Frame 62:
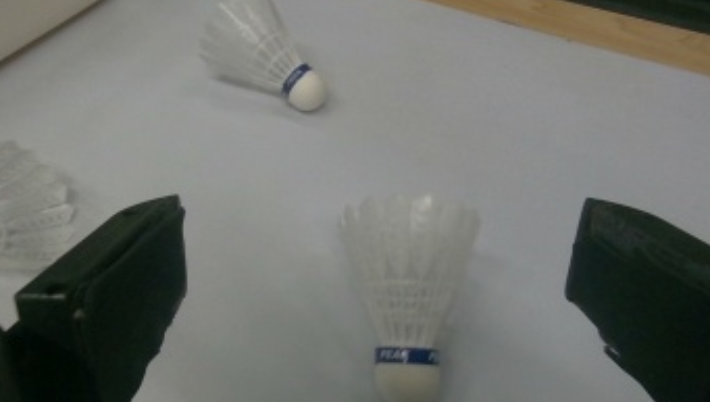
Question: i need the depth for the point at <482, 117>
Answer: ~300 millimeters

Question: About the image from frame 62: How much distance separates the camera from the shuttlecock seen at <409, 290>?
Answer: ~184 millimeters

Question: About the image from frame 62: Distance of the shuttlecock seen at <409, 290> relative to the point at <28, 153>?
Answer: ~197 millimeters

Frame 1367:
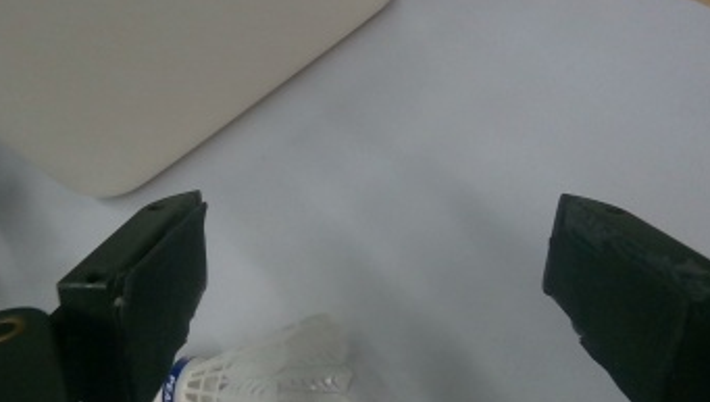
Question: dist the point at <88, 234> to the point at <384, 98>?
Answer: ~180 millimeters

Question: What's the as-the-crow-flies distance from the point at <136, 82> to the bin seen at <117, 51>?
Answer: ~18 millimeters

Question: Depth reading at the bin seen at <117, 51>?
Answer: ~174 millimeters

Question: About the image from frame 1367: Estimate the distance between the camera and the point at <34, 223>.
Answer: ~240 millimeters

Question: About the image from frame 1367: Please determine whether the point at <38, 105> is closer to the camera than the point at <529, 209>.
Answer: yes

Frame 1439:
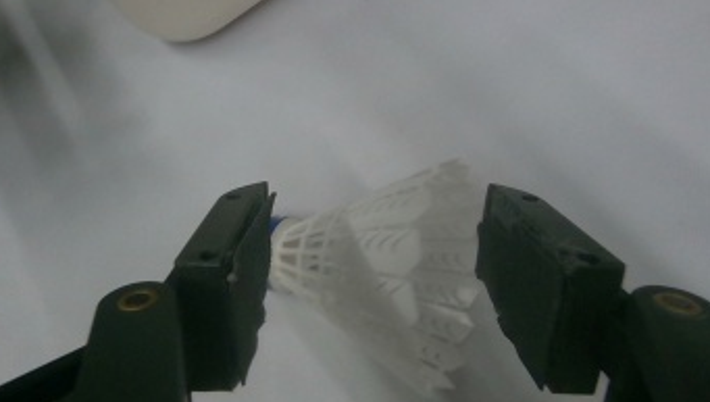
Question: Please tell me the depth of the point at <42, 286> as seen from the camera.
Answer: ~181 millimeters

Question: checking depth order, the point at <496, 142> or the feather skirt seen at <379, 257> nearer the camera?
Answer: the feather skirt seen at <379, 257>

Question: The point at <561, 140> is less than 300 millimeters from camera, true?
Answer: yes

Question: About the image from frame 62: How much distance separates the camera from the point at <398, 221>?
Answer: ~187 millimeters

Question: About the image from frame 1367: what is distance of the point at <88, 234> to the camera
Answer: ~235 millimeters

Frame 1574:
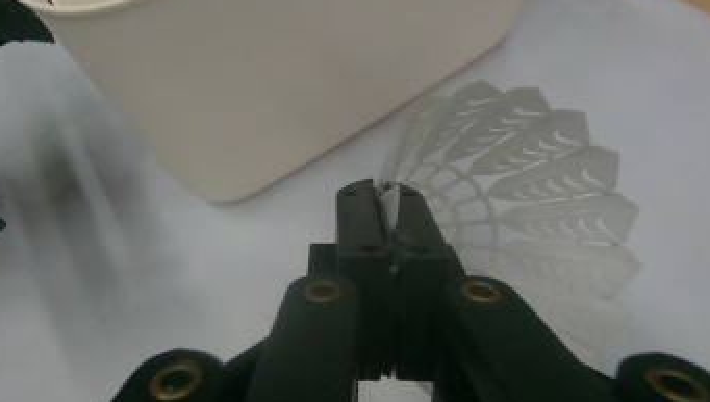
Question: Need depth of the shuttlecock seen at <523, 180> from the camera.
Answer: ~163 millimeters

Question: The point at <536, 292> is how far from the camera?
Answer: ~151 millimeters

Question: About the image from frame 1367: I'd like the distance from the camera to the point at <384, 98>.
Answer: ~265 millimeters

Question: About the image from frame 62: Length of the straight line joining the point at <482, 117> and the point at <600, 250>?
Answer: ~230 millimeters

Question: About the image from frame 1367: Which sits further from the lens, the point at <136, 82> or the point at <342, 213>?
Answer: the point at <342, 213>

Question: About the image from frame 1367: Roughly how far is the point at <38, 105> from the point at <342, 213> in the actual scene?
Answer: ~140 millimeters

